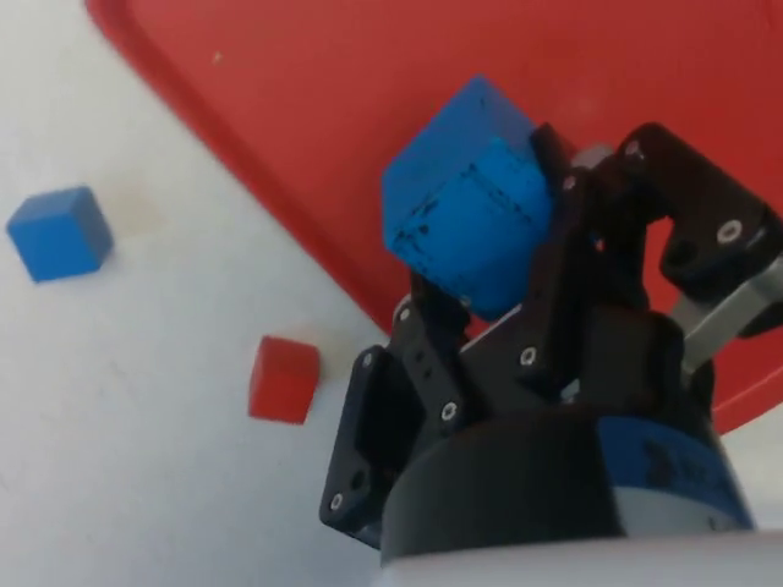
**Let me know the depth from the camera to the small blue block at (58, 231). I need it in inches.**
about 12.0 inches

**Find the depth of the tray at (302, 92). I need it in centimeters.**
about 31.4 centimeters

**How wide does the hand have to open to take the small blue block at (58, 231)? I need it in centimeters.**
about 3.8 centimeters

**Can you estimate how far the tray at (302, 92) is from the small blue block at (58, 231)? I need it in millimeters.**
about 115 millimeters

